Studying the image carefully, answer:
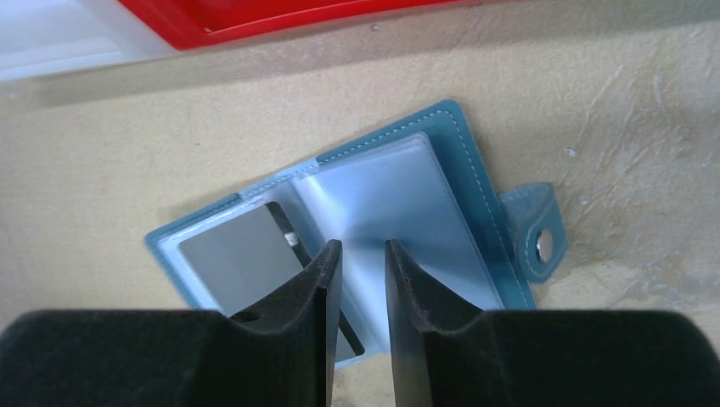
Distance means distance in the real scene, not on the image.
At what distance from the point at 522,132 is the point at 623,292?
0.254 ft

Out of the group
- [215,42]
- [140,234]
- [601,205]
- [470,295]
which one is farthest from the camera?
[140,234]

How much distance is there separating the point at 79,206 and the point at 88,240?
22 millimetres

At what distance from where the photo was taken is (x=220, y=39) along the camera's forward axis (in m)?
0.106

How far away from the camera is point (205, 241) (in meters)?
0.167

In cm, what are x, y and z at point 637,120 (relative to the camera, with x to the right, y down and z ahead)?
(8.7, -2.9, 11.8)

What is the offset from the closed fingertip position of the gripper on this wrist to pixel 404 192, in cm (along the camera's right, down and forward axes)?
(1.6, -2.2, -0.8)

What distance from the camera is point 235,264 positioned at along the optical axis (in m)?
0.171

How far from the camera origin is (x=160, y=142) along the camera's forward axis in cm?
16.9

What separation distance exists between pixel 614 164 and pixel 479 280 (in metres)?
0.064

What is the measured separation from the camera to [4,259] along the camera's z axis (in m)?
0.241

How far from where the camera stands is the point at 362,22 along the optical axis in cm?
12.6

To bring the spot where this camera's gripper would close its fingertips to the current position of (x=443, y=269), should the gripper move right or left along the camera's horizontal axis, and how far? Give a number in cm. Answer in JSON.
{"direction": "right", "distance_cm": 3.3}

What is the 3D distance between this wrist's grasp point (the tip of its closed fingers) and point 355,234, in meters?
0.008

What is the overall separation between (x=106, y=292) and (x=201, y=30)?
19.9 cm

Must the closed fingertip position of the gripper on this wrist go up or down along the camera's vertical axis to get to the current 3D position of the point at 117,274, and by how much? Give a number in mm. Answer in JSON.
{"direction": "down", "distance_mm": 23}

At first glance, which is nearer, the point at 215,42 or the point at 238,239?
the point at 215,42

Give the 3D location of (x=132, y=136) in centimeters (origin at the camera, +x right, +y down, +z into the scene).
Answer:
(-11.0, -3.4, 17.1)

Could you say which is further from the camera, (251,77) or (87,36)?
(251,77)

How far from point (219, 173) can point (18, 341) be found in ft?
0.468

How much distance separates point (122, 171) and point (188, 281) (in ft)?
0.212

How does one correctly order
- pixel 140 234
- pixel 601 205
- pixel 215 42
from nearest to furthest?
pixel 215 42 → pixel 601 205 → pixel 140 234

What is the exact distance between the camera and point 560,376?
31mm

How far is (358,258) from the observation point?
0.160m

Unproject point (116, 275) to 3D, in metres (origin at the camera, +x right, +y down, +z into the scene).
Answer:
(-0.150, 0.039, 0.218)

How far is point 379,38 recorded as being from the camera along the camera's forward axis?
127mm

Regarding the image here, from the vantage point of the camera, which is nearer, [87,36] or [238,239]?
[87,36]
